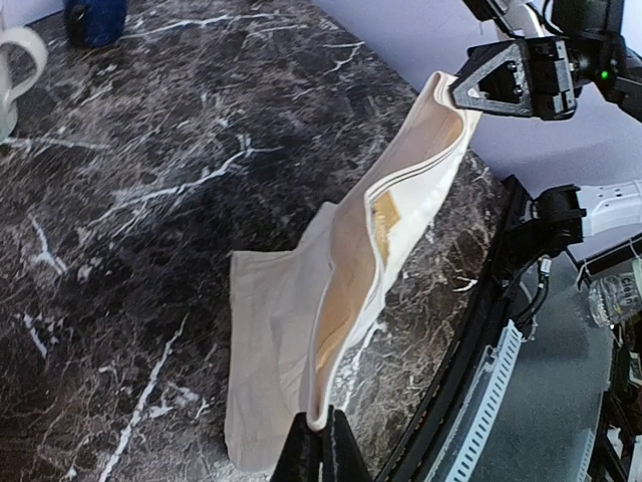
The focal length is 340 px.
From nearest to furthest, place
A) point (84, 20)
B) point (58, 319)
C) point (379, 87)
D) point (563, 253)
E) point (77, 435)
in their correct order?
point (77, 435), point (58, 319), point (84, 20), point (379, 87), point (563, 253)

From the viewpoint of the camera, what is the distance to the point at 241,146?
370 mm

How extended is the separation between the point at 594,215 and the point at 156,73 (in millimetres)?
610

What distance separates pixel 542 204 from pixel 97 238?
1.878 ft

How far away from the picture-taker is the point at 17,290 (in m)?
0.214

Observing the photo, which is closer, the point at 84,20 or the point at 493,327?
the point at 84,20

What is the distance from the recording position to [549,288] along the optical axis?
21.53 inches

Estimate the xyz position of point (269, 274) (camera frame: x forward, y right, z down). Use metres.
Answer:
(0.318, -0.040, 0.030)

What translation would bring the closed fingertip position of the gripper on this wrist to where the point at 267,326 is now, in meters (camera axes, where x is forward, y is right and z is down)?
(0.200, -0.042, 0.019)

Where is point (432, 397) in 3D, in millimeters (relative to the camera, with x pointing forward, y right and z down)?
(348, 137, 175)

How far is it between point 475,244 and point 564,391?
1.091 ft

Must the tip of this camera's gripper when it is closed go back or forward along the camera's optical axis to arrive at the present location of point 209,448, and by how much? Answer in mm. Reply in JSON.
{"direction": "forward", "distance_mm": 146}

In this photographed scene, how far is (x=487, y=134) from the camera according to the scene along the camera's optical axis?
63.2 cm

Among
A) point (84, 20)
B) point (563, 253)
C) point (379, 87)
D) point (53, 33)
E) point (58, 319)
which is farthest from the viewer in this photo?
point (563, 253)

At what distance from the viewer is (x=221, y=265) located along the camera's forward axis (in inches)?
12.12

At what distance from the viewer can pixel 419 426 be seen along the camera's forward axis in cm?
32.7

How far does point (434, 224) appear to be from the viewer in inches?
18.06

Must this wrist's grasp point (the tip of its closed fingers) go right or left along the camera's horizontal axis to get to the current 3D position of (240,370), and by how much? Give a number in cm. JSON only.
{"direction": "left", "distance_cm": 6.4}

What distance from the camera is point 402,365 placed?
0.348 metres

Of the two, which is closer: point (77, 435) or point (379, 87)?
point (77, 435)

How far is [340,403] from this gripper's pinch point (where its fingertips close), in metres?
0.233

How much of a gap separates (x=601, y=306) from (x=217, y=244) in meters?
0.859

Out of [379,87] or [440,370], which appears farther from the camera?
[379,87]

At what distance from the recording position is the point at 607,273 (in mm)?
601

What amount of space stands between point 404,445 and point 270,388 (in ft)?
0.544

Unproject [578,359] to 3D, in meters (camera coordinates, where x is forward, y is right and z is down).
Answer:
(0.519, 0.533, 0.235)

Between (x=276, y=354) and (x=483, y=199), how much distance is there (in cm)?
45.5
